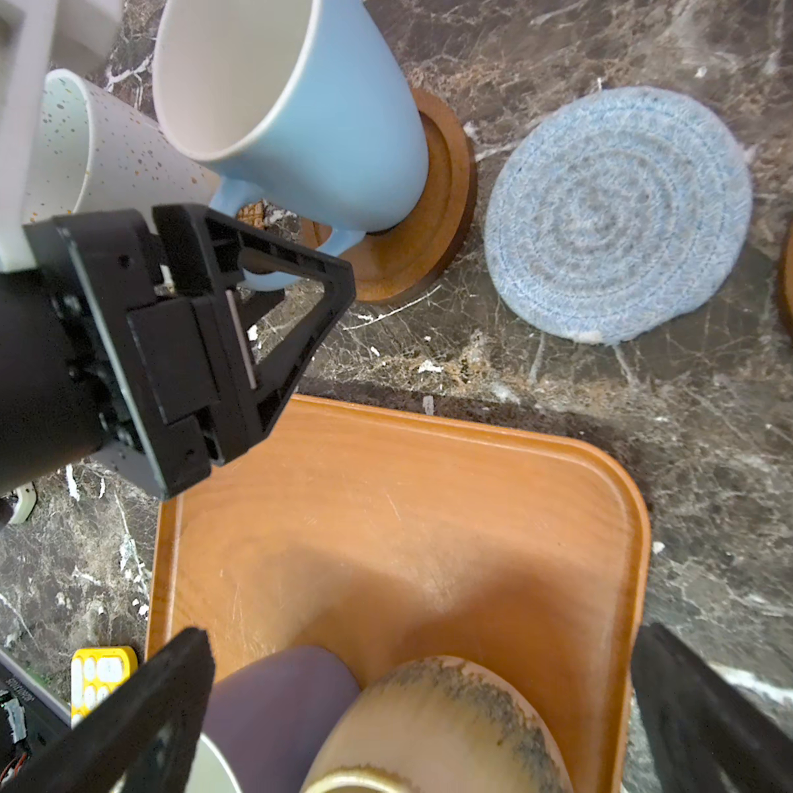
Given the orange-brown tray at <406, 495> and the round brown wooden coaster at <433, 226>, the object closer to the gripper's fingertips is the orange-brown tray.
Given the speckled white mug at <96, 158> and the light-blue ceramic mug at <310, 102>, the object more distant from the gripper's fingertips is the speckled white mug.
